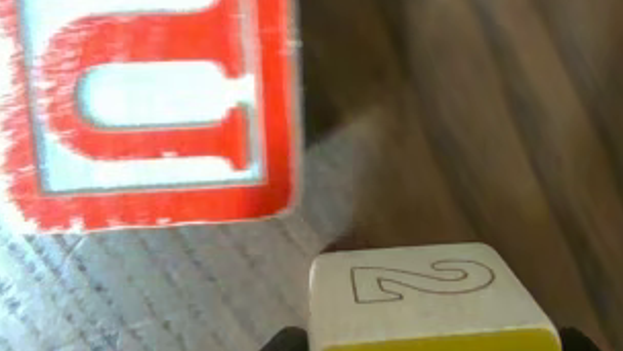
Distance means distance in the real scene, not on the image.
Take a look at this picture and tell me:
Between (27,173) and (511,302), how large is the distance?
57 mm

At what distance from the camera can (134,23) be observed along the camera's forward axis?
0.227ft

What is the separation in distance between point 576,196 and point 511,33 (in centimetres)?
2.9

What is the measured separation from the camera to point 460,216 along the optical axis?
105mm

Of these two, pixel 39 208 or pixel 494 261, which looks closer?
pixel 39 208

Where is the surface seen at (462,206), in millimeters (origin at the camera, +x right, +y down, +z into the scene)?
(24, 5, 104)

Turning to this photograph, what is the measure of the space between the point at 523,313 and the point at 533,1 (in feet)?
0.15

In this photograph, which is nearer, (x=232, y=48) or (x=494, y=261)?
(x=232, y=48)

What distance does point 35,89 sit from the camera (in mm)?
71

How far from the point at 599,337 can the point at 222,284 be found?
0.208ft

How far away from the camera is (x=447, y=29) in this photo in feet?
0.32

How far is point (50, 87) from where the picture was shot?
0.07 metres

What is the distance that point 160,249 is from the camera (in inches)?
4.19

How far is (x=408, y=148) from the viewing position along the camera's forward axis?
0.334 feet

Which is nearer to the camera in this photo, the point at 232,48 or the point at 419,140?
the point at 232,48

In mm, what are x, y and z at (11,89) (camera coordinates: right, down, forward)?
(-29, -9, 71)

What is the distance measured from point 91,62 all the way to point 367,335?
0.04 meters

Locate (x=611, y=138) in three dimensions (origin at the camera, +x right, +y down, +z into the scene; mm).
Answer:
(49, -6, 102)

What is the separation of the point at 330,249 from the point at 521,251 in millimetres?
31

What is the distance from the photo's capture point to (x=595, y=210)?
0.10 m

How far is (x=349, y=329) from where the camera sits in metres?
0.08
